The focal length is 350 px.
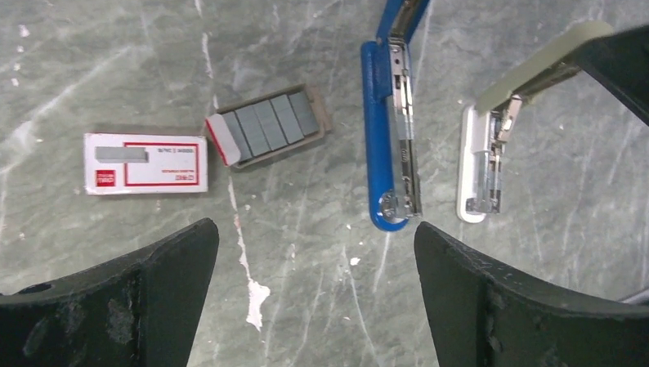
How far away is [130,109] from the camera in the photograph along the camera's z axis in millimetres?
229

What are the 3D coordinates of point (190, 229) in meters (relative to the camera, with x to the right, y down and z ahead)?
(-0.048, 0.016, 0.125)

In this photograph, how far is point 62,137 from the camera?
216mm

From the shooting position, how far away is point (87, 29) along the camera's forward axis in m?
0.220

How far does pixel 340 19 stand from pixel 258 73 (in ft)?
0.265

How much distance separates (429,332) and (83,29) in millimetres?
347

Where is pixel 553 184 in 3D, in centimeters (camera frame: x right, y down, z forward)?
(23.9, 0.1, 36.3)

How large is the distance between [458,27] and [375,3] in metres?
0.085

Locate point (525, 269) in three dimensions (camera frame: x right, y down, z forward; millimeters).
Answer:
(203, 87, 351)

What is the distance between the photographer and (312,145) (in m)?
0.272

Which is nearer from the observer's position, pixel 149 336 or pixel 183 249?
pixel 149 336

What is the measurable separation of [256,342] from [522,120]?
1.042ft

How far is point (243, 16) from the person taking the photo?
9.92 inches

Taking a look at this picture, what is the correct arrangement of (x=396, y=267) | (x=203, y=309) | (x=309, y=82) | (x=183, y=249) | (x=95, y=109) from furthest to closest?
(x=396, y=267), (x=309, y=82), (x=203, y=309), (x=95, y=109), (x=183, y=249)

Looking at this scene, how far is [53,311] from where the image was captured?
6.1 cm

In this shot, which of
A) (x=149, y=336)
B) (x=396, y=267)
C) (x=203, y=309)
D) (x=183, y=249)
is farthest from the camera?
(x=396, y=267)

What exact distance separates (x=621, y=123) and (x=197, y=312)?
0.489 m

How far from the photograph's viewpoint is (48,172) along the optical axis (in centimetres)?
21.4

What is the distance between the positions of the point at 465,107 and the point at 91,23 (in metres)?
0.294

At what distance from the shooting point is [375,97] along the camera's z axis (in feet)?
0.909

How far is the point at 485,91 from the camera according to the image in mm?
328

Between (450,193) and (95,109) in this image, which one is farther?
(450,193)

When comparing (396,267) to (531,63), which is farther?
(396,267)
